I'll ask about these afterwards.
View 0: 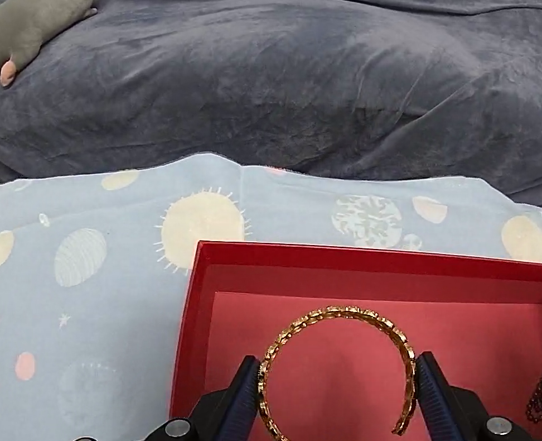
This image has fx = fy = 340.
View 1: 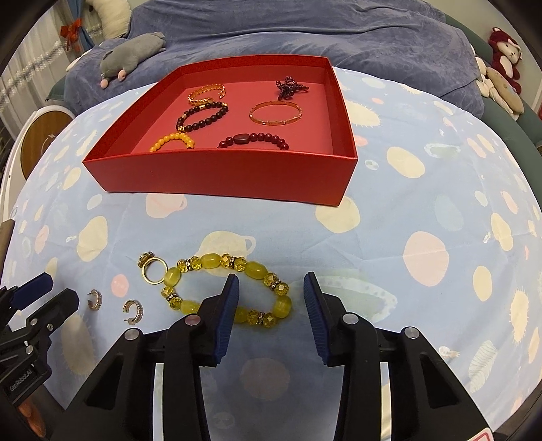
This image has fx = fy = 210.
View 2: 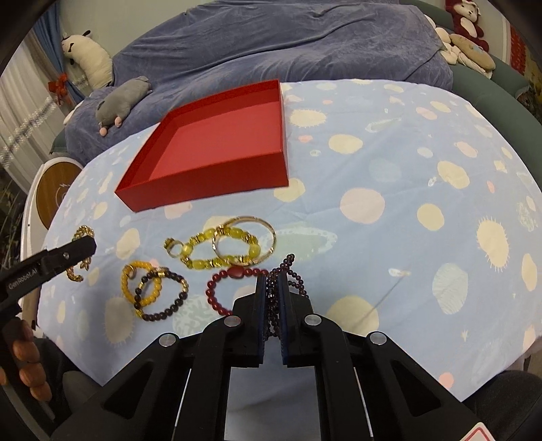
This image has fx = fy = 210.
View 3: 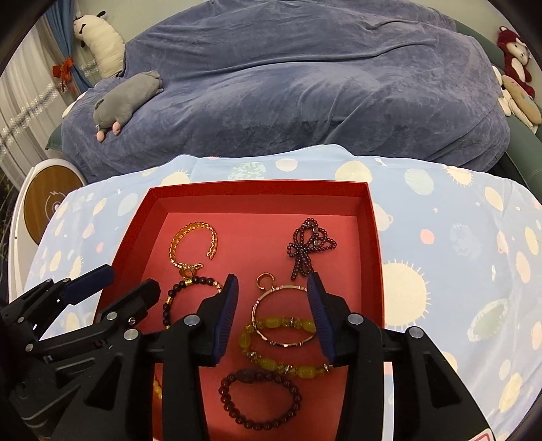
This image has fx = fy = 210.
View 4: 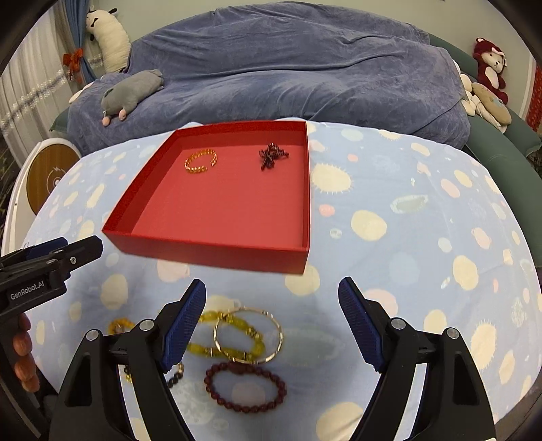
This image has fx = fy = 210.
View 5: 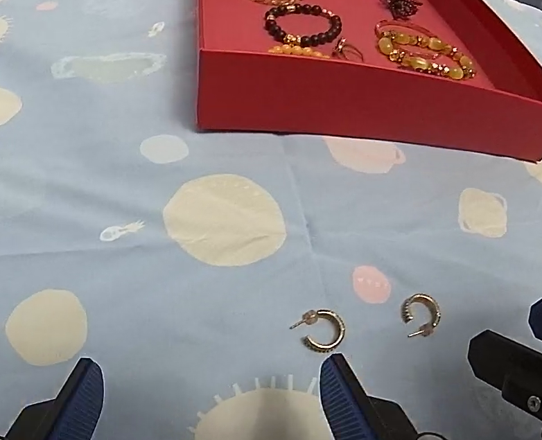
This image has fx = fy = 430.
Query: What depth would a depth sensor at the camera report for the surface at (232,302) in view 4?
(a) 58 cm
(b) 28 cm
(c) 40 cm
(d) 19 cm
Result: d
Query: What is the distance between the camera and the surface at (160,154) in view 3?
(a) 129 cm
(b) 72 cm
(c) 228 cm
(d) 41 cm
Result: b
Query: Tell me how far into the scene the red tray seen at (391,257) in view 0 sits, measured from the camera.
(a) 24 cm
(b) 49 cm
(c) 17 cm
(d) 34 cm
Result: c
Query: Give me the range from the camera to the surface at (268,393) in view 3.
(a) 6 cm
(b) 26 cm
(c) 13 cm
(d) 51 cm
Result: c
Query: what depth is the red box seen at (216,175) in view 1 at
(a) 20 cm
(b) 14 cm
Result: b
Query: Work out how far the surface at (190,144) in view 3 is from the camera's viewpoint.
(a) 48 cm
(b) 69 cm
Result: b
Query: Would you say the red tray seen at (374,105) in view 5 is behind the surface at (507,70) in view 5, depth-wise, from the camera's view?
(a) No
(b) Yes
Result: a
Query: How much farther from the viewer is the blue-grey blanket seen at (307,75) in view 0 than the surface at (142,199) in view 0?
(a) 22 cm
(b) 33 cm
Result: b
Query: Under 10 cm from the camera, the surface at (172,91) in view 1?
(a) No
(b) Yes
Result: a
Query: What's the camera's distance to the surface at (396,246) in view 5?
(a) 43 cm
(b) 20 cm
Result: b
